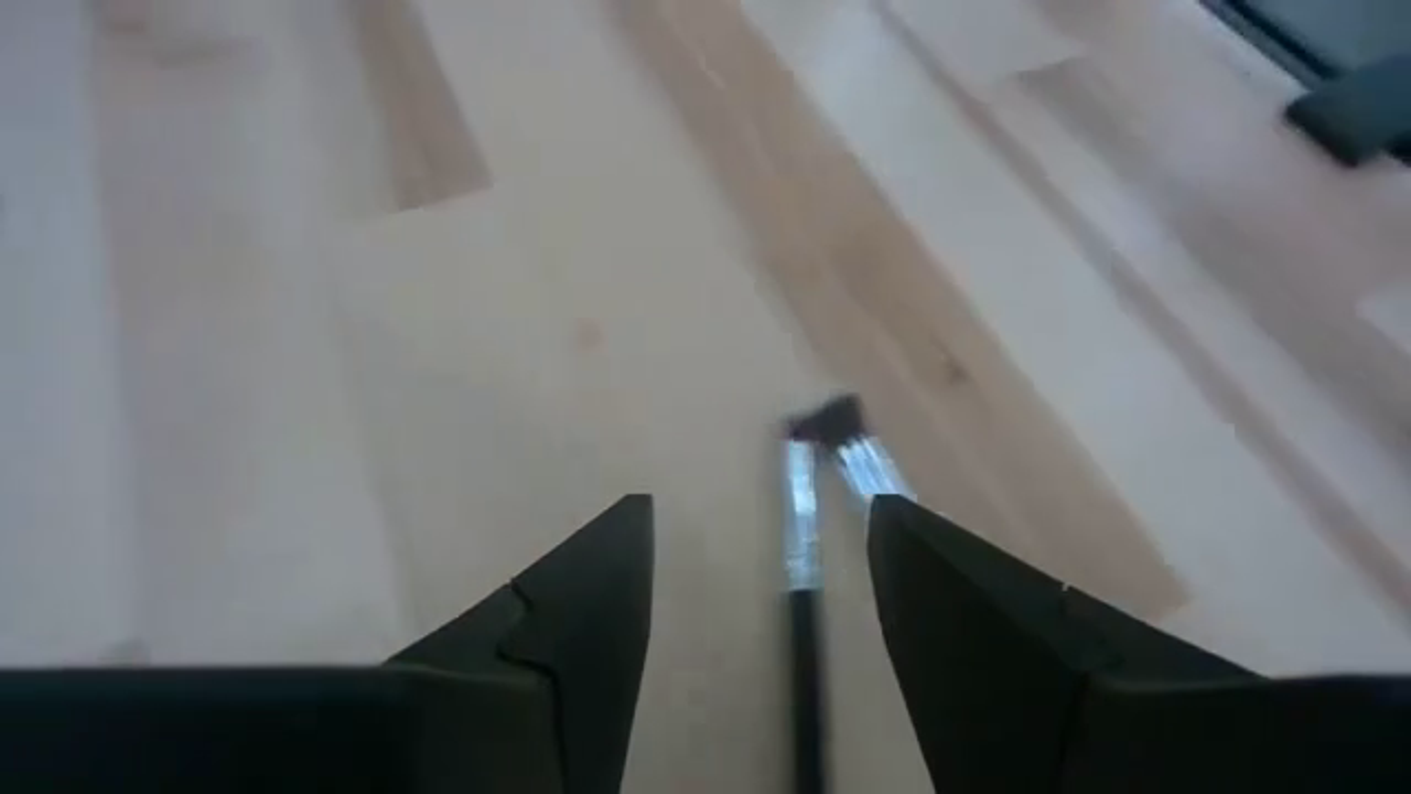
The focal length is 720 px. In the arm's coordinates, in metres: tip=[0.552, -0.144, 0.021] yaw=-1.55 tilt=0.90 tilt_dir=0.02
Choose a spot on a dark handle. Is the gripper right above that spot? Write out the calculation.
Dark handle: pixel (805, 642)
Going straight down, the gripper lands at: (765, 580)
Offset right in the picture ≈ 0.007 m
Offset up in the picture ≈ -0.010 m
Picture right, in the arm's axes = (cos(yaw), sin(yaw)) = (cos(-1.55), sin(-1.55)) = (0.021, -1.000)
Picture up, in the arm's axes = (-sin(yaw), cos(yaw)) = (1.000, 0.021)
Move = offset right × picture right + offset up × picture up = 0.007 × (0.021, -1.000) + (-0.010) × (1.000, 0.021) = (-0.010, -0.007) m
Target = tip + move = (0.552, -0.144) + (-0.010, -0.007) = (0.542, -0.151) m
Distance to move = √((-0.010)² + (-0.007)²) = 0.012 m
Lined up (within 0.02 m)? 0.012 < 0.02, so yes
